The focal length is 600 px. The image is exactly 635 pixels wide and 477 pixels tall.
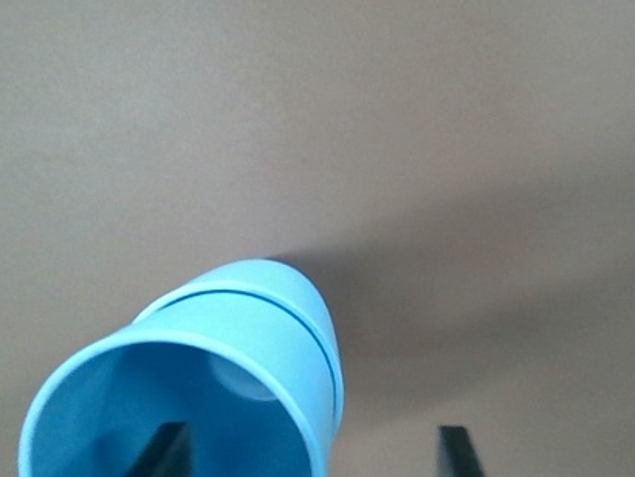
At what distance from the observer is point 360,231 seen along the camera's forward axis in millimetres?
302

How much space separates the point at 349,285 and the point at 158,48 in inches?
5.87

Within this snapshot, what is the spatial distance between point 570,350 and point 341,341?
120 mm

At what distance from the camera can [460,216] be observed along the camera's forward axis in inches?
11.74

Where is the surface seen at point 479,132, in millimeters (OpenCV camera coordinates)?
(80, -53, 292)

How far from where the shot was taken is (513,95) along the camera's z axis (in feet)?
0.95

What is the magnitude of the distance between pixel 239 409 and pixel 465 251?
13.4 centimetres

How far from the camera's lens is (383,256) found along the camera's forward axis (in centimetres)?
30.3

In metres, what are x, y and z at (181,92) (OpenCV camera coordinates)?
(-0.066, -0.071, 0.297)

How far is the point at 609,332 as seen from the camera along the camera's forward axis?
30.2 cm

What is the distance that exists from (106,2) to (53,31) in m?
0.03

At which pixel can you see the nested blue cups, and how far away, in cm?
(208, 420), 24.8 cm

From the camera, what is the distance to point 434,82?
290 mm

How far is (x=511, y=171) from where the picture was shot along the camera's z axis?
29.4cm

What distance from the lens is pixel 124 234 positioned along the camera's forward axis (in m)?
0.31

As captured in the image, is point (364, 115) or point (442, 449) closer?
point (442, 449)

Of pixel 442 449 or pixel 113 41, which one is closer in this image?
pixel 442 449
